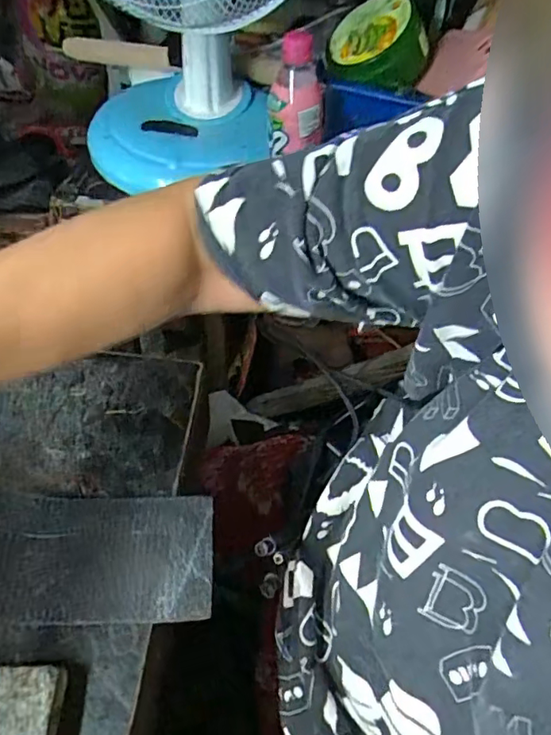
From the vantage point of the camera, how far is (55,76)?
5.882ft

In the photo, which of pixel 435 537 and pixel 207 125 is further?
pixel 207 125

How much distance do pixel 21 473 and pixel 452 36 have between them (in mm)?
642

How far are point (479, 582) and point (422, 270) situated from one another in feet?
0.517

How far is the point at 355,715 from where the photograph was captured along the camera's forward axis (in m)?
0.352

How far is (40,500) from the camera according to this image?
35.6cm

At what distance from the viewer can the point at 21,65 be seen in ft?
5.672

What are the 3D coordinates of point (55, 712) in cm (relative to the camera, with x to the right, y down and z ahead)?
(-11.3, 17.7, 28.2)

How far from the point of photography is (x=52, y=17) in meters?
1.611

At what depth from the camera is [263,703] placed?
1.496 ft

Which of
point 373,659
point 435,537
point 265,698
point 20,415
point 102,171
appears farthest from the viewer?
point 102,171

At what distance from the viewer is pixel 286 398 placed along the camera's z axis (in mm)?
1135

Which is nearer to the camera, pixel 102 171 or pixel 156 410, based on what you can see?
pixel 156 410

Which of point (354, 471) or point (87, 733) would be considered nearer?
point (87, 733)

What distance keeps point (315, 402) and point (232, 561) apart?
0.620 meters

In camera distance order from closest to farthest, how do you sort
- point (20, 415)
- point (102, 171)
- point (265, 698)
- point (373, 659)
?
1. point (373, 659)
2. point (20, 415)
3. point (265, 698)
4. point (102, 171)

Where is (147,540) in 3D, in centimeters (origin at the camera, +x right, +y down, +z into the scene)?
(-8.0, 10.8, 34.3)

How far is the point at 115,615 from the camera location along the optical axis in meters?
0.319

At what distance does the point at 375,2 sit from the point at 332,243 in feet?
1.593

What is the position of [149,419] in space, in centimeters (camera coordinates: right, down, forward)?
(-9.3, 3.8, 40.1)

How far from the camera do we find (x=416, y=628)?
301mm

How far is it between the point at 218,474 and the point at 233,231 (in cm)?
38.7

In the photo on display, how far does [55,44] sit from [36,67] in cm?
9.9
